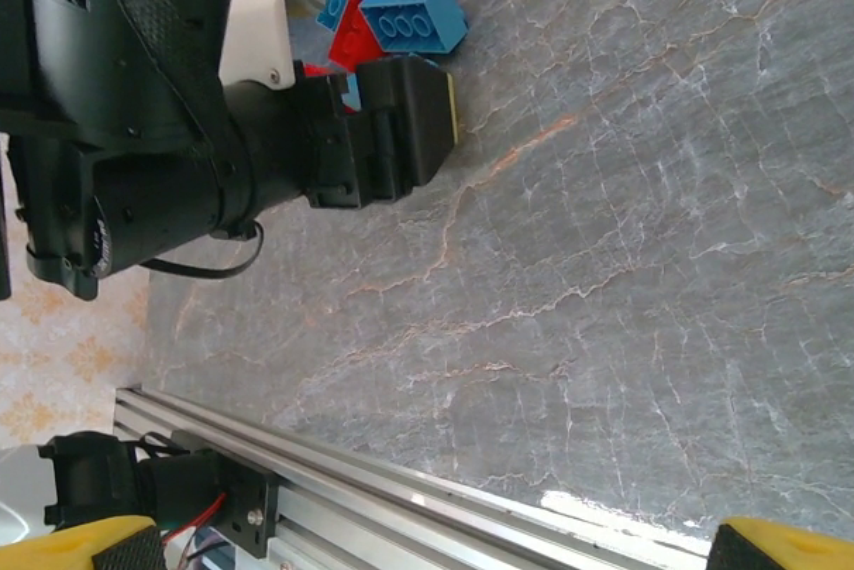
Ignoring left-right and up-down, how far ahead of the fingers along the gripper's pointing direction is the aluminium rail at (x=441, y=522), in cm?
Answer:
17.1cm
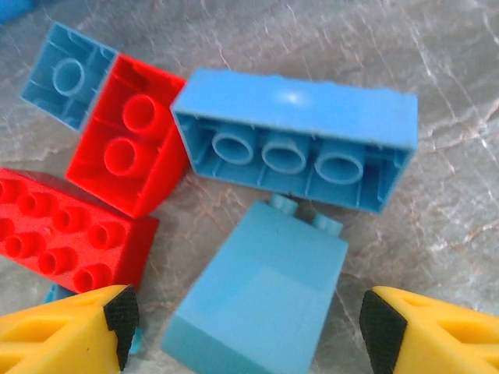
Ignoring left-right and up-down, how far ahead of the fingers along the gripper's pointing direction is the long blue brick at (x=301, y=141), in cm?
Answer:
1.4cm
